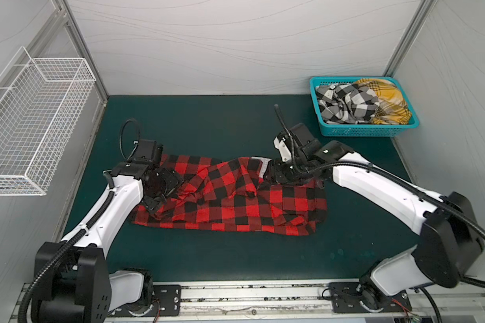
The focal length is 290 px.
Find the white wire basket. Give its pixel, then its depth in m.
(15, 141), 0.697 m
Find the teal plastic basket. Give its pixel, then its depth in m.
(361, 106), 1.066 m
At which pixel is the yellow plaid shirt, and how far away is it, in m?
(392, 108), 1.053 m
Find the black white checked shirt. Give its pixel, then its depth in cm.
(340, 103), 111.6 cm
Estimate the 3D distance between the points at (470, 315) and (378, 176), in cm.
56.3
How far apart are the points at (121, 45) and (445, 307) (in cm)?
127.7
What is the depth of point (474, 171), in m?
0.789
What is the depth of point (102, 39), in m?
1.063
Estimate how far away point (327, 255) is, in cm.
83.4
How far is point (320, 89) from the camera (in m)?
1.174
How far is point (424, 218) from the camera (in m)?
0.452
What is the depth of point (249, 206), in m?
0.910
